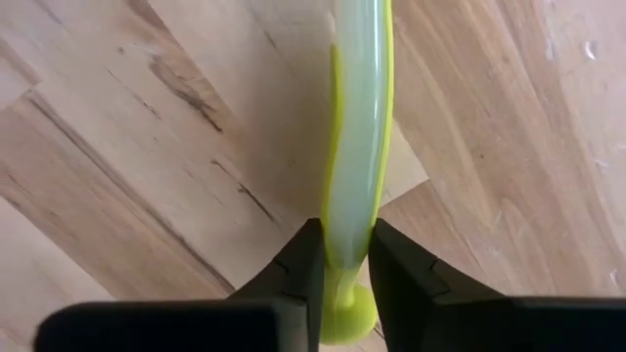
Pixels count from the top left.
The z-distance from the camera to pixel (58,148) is 4.3 in.
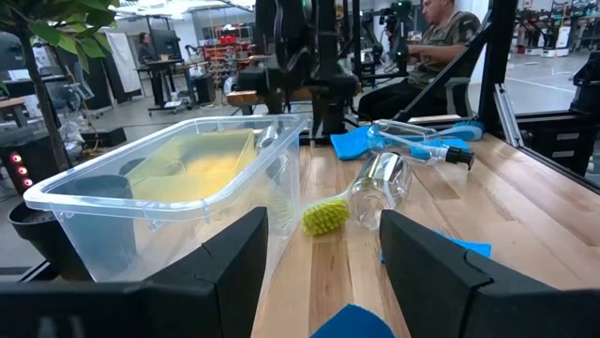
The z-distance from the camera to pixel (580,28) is 156.7 in.
